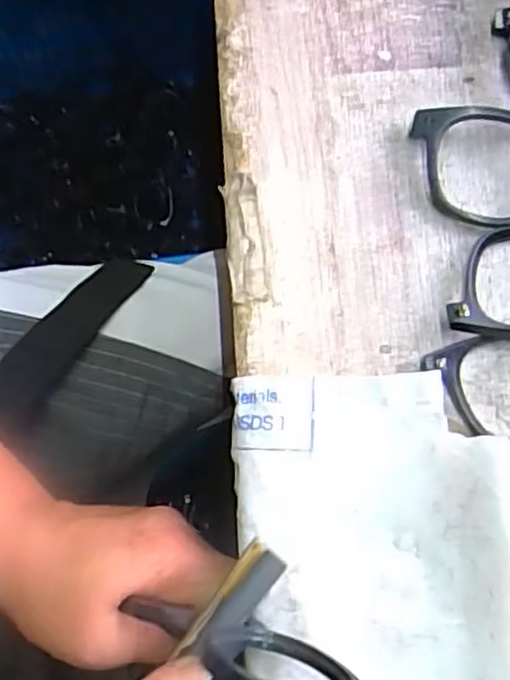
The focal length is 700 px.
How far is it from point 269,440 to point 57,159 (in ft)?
2.555

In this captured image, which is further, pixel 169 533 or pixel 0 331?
pixel 0 331

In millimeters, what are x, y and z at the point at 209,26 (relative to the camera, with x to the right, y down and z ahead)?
(-57, -394, 888)

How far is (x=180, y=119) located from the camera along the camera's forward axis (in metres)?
1.037

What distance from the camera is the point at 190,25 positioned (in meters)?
0.891

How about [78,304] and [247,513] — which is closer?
[247,513]

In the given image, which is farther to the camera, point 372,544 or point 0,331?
point 0,331

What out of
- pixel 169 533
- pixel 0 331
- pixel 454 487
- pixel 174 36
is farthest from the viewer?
pixel 174 36

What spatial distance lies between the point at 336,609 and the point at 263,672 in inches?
1.40

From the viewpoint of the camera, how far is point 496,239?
0.968 ft

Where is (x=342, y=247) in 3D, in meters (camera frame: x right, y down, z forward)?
(0.037, -0.039, 0.296)

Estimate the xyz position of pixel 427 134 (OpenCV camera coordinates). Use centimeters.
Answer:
(7.3, -8.7, 29.7)

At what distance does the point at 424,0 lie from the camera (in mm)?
318

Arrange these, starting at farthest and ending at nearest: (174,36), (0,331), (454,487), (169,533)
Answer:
(174,36) > (0,331) > (169,533) > (454,487)

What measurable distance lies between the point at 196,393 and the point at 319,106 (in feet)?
0.743

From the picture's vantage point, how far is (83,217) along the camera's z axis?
36.36 inches

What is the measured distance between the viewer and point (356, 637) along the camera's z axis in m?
0.259

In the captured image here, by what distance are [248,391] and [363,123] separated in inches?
5.06

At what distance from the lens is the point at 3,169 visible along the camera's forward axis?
0.987 m

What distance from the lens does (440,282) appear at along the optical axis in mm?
293

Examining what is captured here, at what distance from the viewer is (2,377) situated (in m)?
0.411

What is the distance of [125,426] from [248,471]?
19.4 cm

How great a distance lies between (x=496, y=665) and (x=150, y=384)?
278 millimetres
